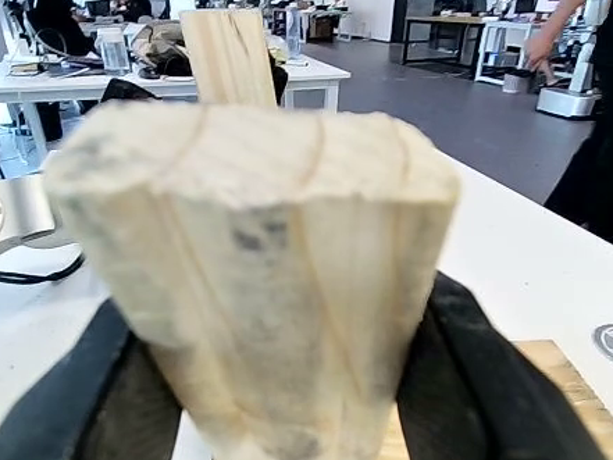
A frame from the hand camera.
d_depth(point 602,285, point 374,120):
12.8 inches
point 132,323/point 513,309 farther from lens:
Point 513,309
point 605,278 distance from lens:
15.7 inches
depth reading for point 544,306:
14.5 inches
real distance point 602,285 to point 605,278:
0.5 inches
point 562,331 depth estimate:
13.5 inches
point-to-point distance point 513,309–point 562,331:
1.5 inches
